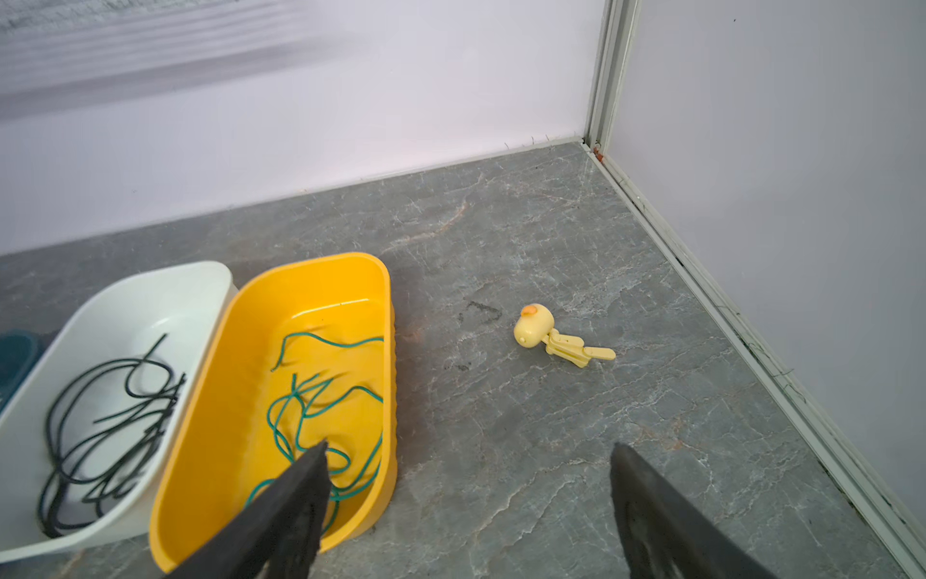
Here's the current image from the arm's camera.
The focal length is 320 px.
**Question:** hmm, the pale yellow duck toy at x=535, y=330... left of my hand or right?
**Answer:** right

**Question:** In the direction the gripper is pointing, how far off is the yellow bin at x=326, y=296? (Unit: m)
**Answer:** 0.267 m

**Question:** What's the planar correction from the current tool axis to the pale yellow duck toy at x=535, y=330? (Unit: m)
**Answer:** 0.068 m to the right and 0.094 m down

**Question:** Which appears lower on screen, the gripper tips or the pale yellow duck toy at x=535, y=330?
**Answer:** the gripper tips

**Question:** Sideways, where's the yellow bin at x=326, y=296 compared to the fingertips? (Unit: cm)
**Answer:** 16.1 cm to the left

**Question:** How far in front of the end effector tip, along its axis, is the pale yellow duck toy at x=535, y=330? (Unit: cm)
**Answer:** 19.4 cm

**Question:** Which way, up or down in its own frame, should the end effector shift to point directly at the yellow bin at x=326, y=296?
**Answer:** down

